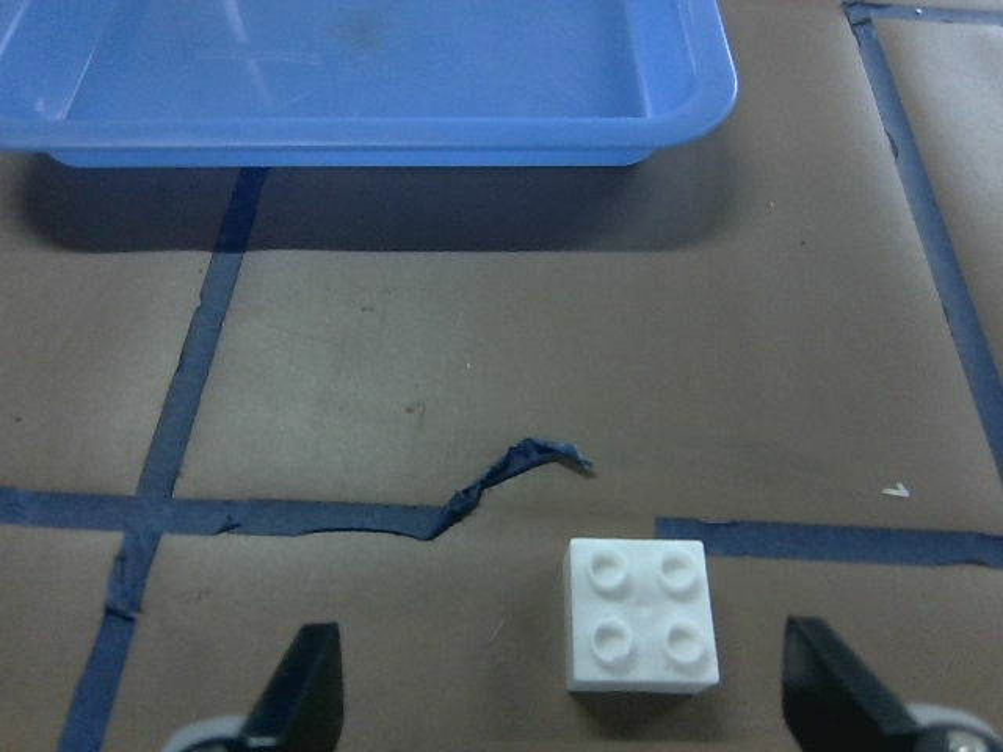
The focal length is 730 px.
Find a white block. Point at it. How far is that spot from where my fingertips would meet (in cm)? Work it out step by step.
Where the fingertips would meet: at (558, 638), depth: about 16.0 cm
White block: at (638, 622), depth: about 16.5 cm
Ahead = object depth - fingertip depth = 16.5 - 16.0 = 0.5 cm
Right of the fingertips: about 1.8 cm
Down from the fingertips: about -0.2 cm
Distance = sqrt(ahead^2 + right^2 + down^2) = sqrt(0.5^2 + 1.8^2 + (-0.2)^2) = 1.9 cm
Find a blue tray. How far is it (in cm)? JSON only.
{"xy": [110, 82], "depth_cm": 28.4}
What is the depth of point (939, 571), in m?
0.192
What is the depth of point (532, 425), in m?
0.212
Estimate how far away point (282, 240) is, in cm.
24.5
